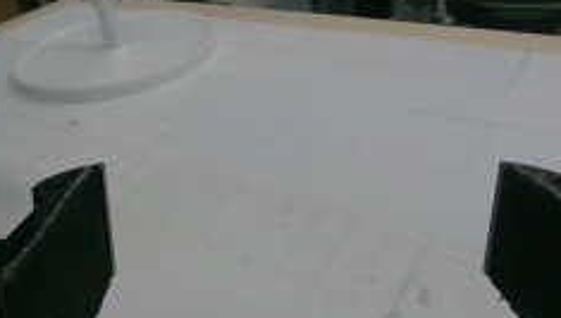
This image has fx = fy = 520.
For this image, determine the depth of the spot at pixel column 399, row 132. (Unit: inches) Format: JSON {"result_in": 14.2}
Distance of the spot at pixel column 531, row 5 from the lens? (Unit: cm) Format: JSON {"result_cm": 112.7}
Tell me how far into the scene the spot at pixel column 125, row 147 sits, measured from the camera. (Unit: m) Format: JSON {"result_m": 0.377}
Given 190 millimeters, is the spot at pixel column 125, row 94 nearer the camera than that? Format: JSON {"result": false}
